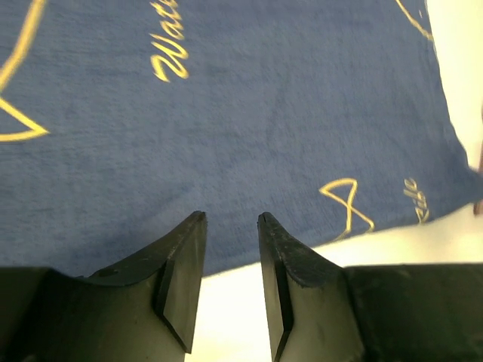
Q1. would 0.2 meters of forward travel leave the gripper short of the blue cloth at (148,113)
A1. nope

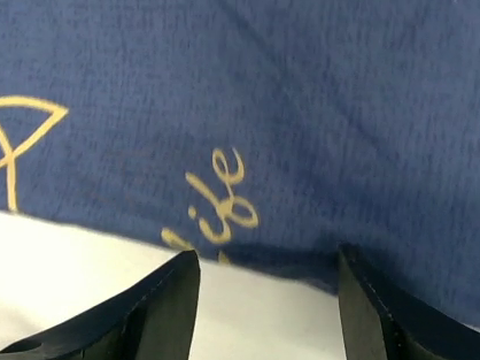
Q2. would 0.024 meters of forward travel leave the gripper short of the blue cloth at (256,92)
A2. yep

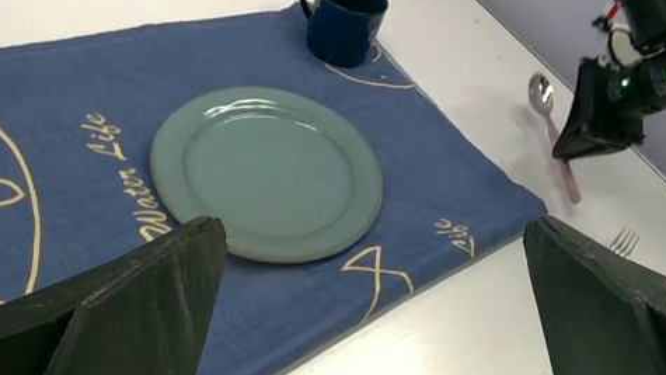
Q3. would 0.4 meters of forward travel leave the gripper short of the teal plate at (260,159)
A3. nope

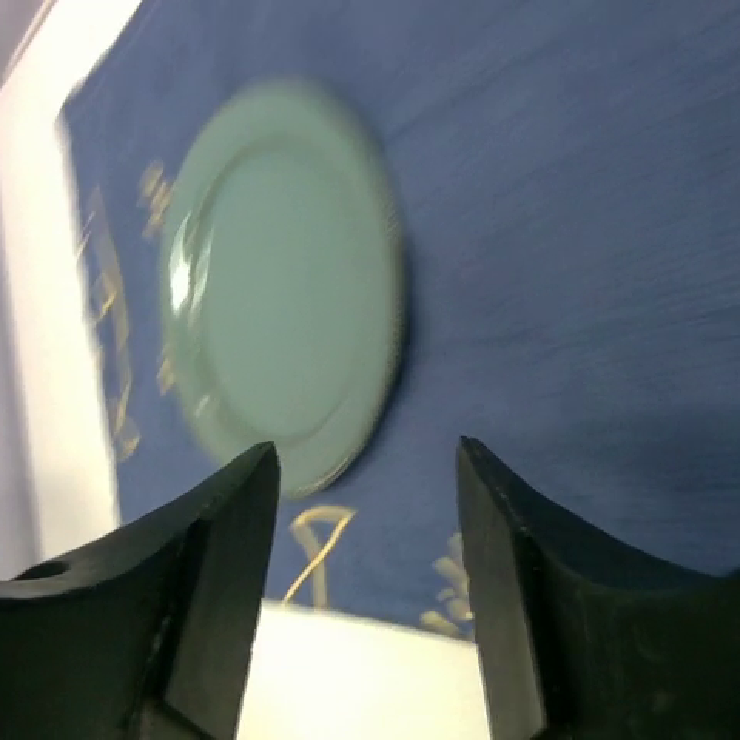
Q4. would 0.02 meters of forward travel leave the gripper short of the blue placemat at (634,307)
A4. yep

